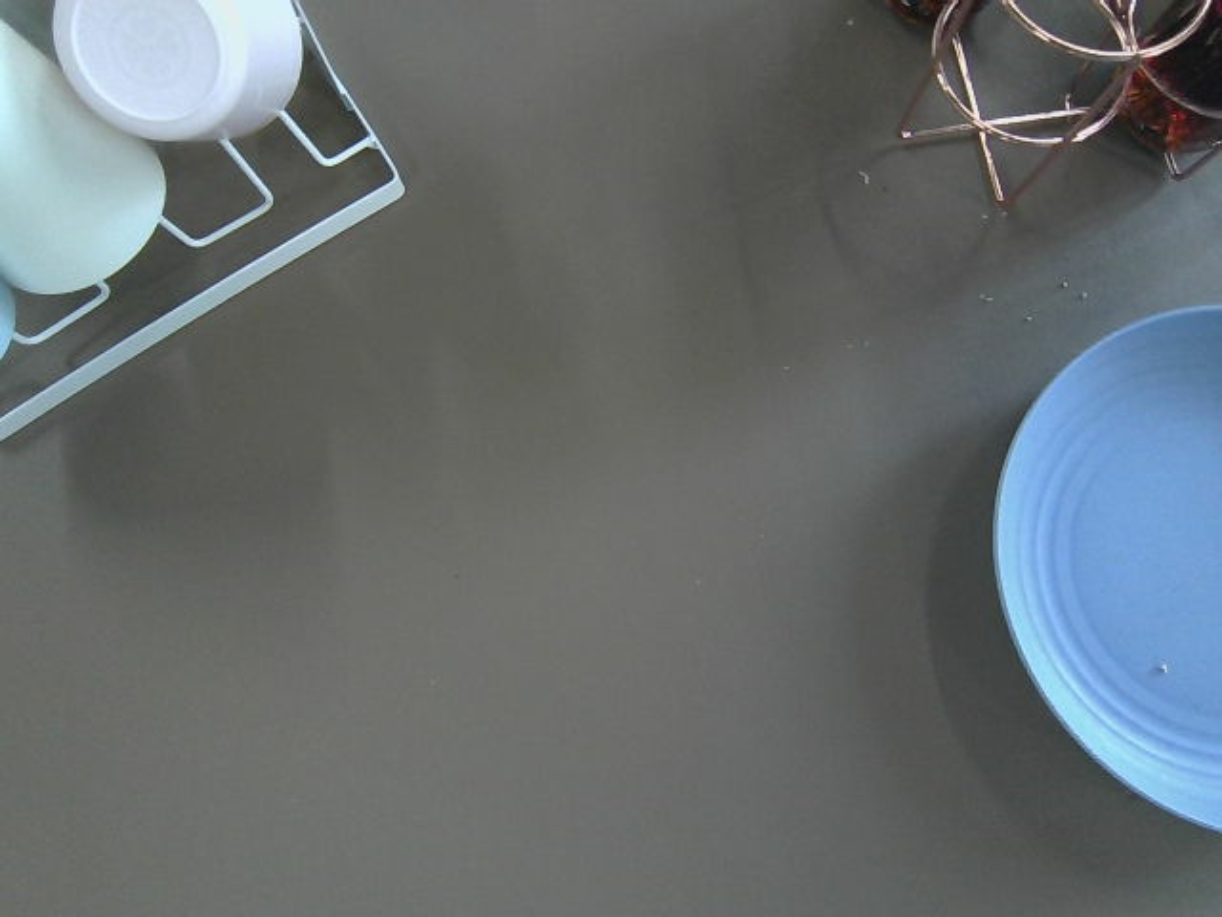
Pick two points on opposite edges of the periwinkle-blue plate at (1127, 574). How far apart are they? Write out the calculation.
Real span: about 18.4 cm
Edge pixels: (1107, 335), (1107, 770)
Span in the image = 770 - 335 = 435 px
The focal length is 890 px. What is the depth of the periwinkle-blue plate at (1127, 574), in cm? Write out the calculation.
Distance = focal length * real span / span in the image = 890 * 18.4 / 435 = 37.6 cm
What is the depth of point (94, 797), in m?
0.382
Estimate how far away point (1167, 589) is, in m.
0.396
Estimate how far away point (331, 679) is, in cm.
39.1
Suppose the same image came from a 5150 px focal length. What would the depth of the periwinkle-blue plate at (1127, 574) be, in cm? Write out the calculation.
Distance = focal length * real span / span in the image = 5150 * 18.4 / 435 = 217.8 cm
